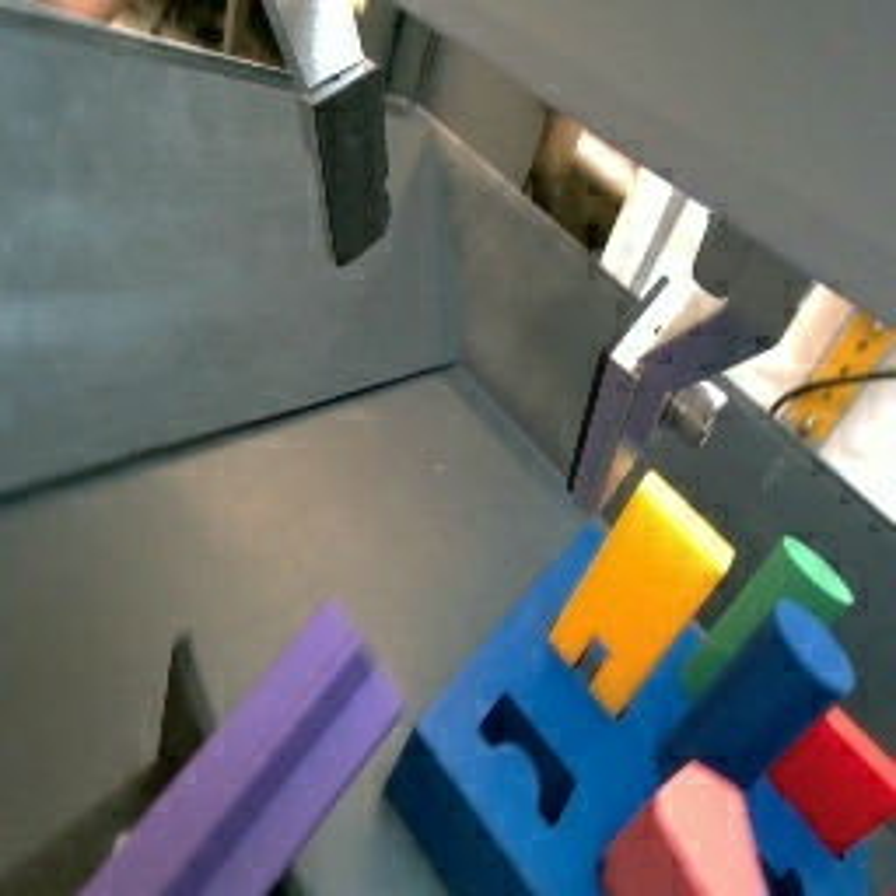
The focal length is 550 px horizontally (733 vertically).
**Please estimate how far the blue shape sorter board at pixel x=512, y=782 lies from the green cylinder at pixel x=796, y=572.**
Around 18.5 cm

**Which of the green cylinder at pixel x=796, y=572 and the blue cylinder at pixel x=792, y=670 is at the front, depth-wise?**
The blue cylinder

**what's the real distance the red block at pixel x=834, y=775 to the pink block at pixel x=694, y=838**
Around 15.7 cm

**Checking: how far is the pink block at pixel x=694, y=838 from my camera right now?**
Around 22.7 cm

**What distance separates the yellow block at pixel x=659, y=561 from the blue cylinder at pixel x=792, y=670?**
Around 6.8 cm

